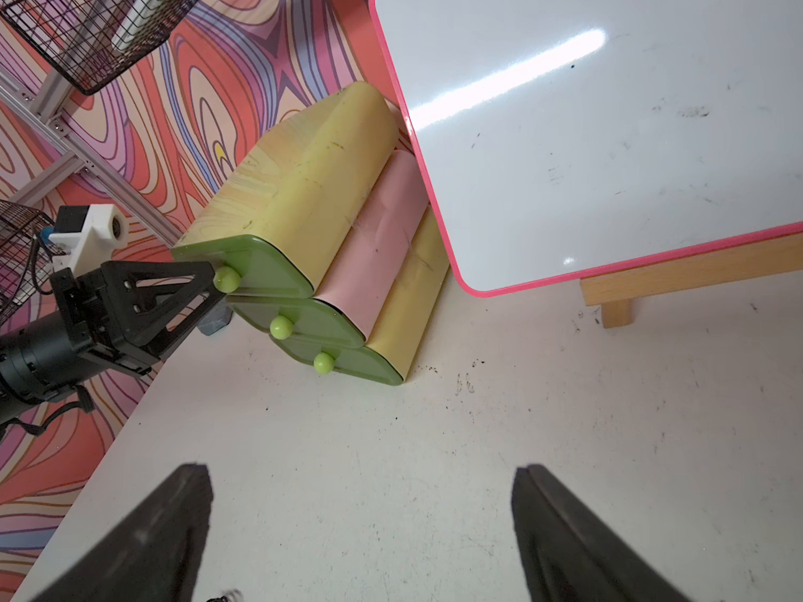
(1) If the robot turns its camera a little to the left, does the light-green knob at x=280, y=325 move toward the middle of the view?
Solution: Yes
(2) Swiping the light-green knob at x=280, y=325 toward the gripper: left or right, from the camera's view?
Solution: Right
